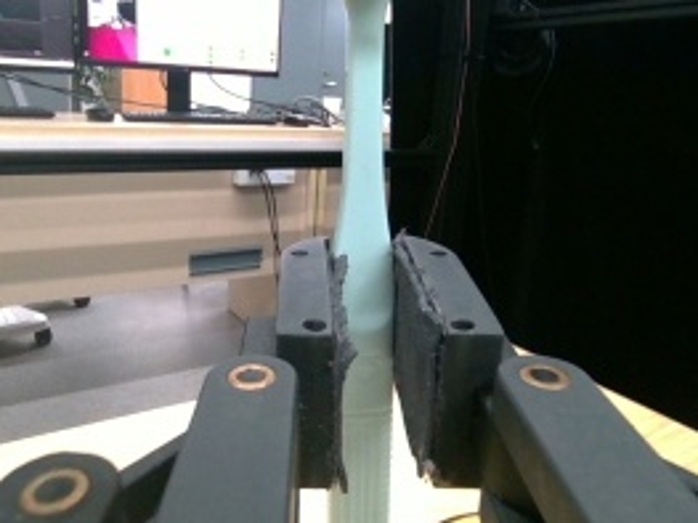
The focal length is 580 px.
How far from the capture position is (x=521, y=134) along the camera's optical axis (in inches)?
60.29

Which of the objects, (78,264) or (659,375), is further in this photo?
(78,264)

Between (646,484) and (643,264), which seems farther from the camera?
(643,264)

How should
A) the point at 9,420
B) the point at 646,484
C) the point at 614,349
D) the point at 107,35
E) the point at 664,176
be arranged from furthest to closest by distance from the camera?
1. the point at 107,35
2. the point at 9,420
3. the point at 614,349
4. the point at 664,176
5. the point at 646,484

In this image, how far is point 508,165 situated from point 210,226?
0.83 metres

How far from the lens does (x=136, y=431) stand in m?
0.40

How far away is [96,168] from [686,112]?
1175 mm

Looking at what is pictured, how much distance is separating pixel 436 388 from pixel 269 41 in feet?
6.63

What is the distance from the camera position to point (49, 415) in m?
1.53

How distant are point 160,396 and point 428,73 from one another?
3.894 ft

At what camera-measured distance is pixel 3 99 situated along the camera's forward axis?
1.69 m

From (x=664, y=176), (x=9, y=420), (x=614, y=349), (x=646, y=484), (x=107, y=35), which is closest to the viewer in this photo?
(x=646, y=484)

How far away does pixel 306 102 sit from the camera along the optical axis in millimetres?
2017

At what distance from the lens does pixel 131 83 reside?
1.85 m

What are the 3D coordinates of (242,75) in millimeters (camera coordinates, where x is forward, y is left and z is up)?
(1949, 367, 639)

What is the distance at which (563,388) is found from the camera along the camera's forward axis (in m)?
0.07

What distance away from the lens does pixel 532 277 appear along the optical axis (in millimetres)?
1567

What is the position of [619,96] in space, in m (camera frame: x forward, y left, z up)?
(1.314, -0.596, 0.365)

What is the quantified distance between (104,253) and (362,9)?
151.3 centimetres

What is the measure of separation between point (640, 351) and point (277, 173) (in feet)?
3.34

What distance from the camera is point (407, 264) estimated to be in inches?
3.85

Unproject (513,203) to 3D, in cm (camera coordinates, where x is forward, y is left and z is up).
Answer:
(158.5, -43.9, 15.8)

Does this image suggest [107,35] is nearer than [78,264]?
No
